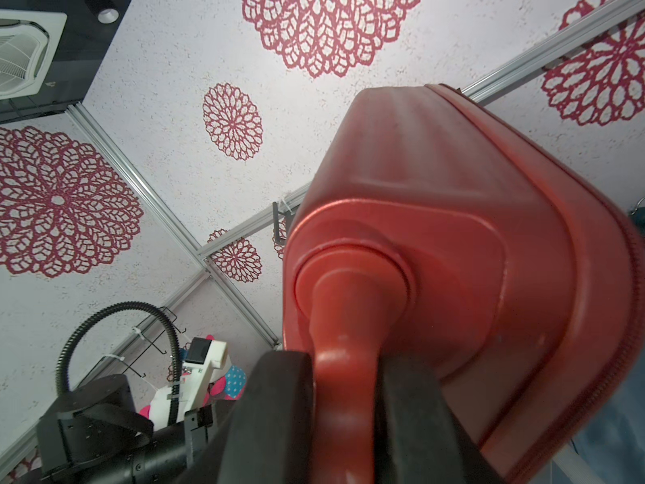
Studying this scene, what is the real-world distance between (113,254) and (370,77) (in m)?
0.821

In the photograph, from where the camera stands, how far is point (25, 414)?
24.59 inches

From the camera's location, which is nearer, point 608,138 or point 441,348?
point 441,348

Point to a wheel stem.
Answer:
[346, 319]

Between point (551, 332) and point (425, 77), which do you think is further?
point (425, 77)

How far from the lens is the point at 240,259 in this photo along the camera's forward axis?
94.8cm

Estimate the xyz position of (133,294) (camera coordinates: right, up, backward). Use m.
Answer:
(-0.548, -0.141, -0.833)

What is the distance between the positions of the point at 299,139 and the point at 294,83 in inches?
4.39

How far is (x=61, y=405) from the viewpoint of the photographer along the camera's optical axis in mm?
291

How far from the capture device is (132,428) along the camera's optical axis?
0.983 ft

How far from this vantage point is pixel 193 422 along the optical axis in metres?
0.322

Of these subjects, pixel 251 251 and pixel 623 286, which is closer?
pixel 623 286

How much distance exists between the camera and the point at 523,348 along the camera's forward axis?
9.9 centimetres

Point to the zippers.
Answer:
(643, 319)

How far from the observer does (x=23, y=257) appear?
682mm

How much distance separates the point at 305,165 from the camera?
2.228 feet

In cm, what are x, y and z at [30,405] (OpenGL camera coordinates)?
(-62.6, -32.8, -63.4)

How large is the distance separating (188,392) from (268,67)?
0.578 meters

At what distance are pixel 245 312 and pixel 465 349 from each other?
40.46 inches
